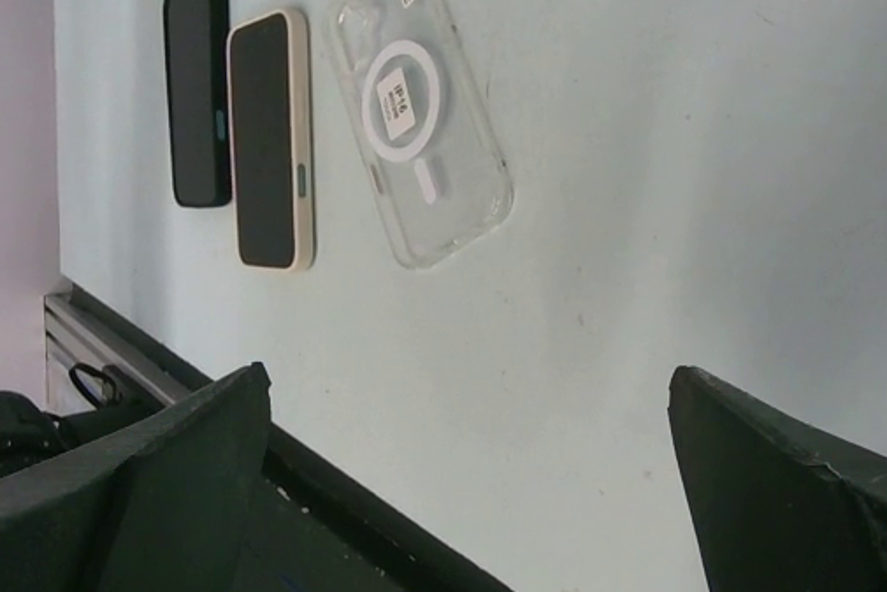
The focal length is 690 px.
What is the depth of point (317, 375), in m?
0.414
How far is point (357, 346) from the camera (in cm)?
38.3
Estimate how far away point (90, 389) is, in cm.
69.0
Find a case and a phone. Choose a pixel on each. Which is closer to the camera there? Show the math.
Case: pixel (434, 162), depth: about 31.7 cm
Phone: pixel (269, 88), depth: about 39.9 cm
Compare the depths: 31.7 < 39.9
Closer: case
